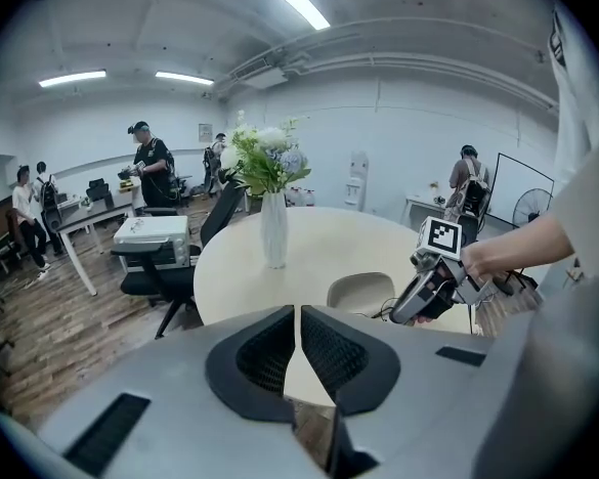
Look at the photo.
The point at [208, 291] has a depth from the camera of 12.8 in.
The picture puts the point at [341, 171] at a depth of 103.2 in.
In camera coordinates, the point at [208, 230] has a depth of 31.9 in.
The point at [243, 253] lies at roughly 18.8 in from the camera.
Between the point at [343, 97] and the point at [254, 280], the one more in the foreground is the point at [254, 280].
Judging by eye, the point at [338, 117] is 88.4 in from the camera.
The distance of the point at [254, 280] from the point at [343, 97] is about 126.1 in.
